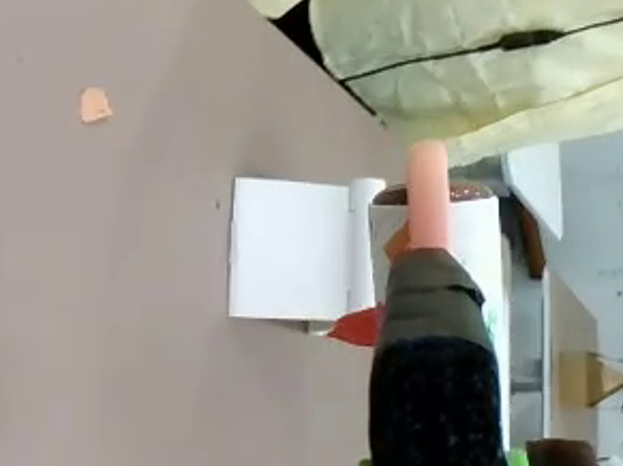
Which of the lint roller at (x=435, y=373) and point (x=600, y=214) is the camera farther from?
Point (x=600, y=214).
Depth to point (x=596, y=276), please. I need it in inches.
151.6 inches.
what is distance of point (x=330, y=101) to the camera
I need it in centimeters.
72.2 centimeters.
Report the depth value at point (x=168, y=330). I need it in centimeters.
48.2 centimeters.
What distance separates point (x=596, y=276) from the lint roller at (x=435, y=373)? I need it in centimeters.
402.8 centimeters.
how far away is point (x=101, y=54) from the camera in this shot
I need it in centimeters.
44.8 centimeters.
